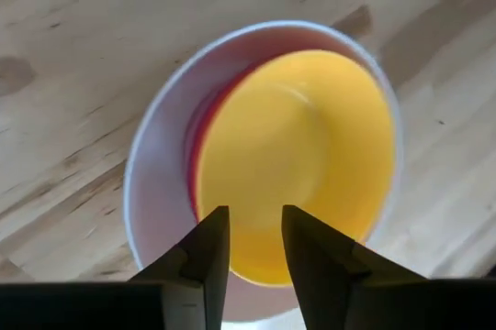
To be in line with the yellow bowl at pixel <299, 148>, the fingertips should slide 3.3 cm to the right.
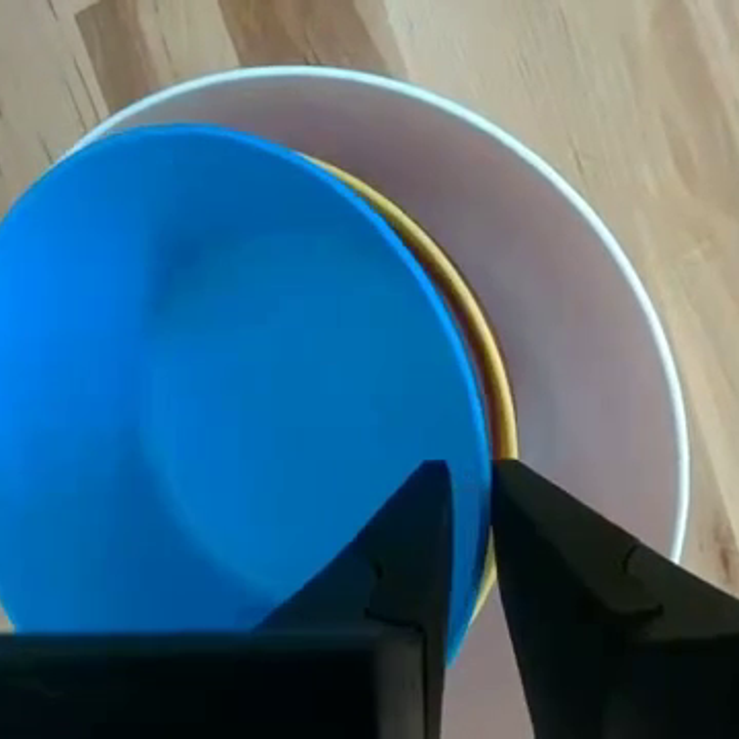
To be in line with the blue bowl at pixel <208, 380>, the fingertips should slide 5.9 cm to the left.
